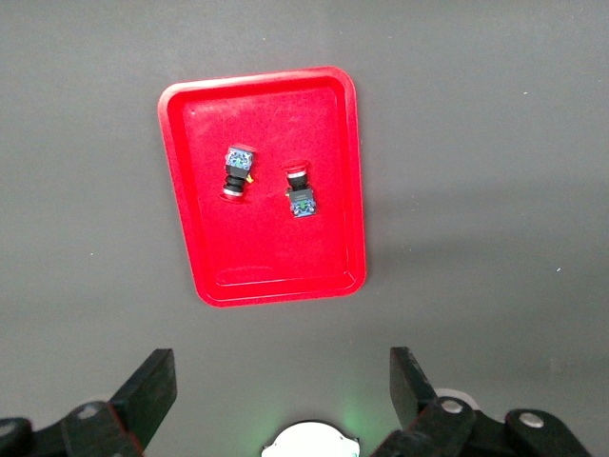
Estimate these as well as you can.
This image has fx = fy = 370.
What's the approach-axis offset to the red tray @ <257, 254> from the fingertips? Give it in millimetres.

421 mm

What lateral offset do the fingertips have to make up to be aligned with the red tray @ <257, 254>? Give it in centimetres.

Left by 7.0 cm

